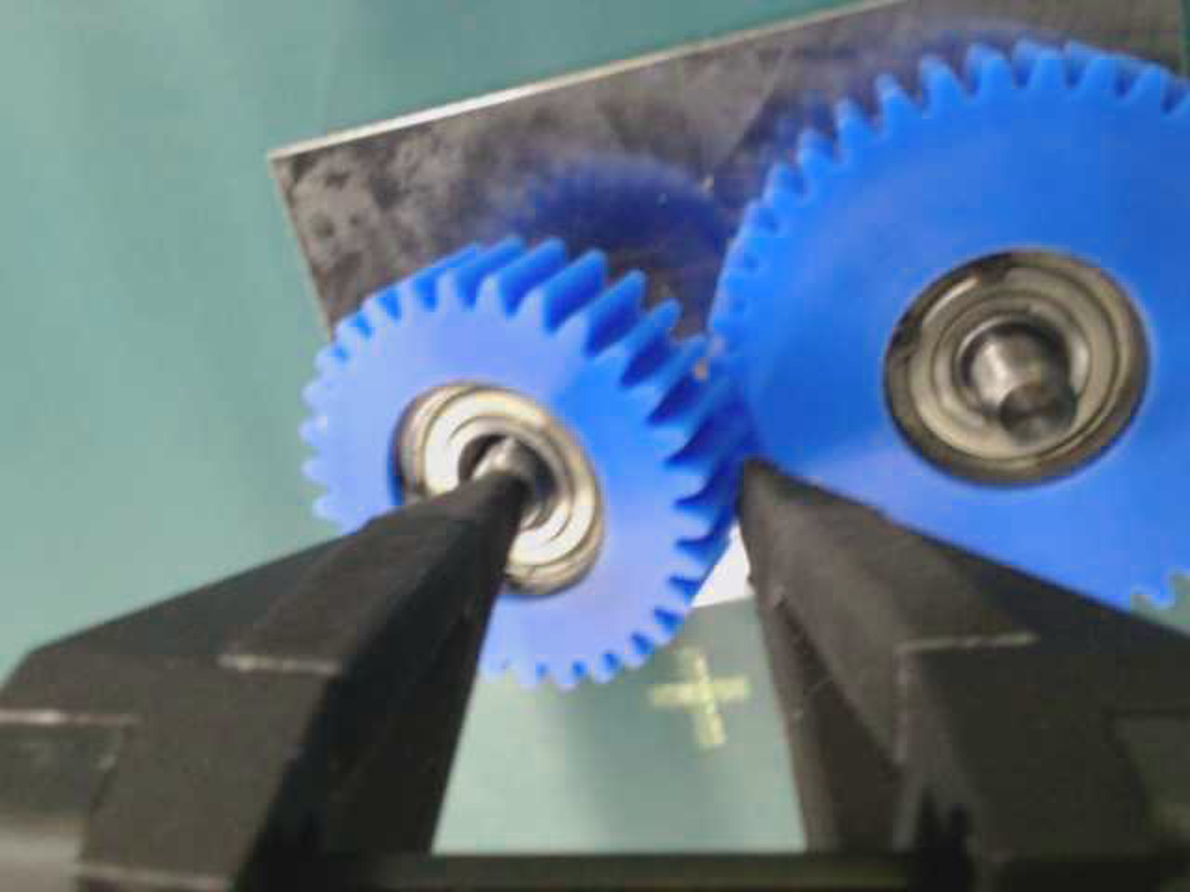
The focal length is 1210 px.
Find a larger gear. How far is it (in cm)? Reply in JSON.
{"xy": [874, 244], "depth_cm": 16.0}
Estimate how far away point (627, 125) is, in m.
0.20
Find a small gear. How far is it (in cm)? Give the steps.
Position in the image: (597, 391)
Edge pixels: (379, 293), (693, 597)
Span in pixels = sqrt((693 - 379)**2 + (597 - 293)**2) = 437 px
Physical span ~ 6.0 cm
Depth = focal length * physical span / span in pixels = 1210 * 6.0 / 437 = 16.6 cm
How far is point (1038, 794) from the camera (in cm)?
7.8
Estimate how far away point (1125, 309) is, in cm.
16.0
